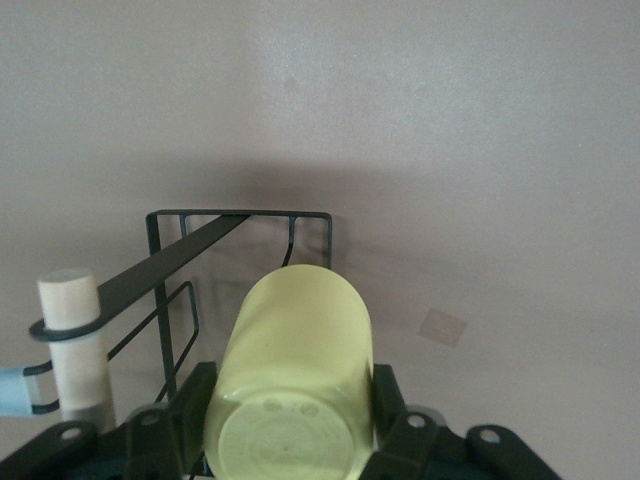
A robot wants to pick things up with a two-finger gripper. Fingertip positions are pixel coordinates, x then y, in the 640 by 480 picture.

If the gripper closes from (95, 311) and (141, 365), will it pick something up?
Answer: No

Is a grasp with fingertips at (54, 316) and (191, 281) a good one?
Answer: Yes

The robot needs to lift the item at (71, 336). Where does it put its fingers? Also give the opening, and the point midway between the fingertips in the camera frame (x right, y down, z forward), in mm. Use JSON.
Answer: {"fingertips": [[47, 258], [191, 339]], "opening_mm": 56, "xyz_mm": [-69, 20, 131]}

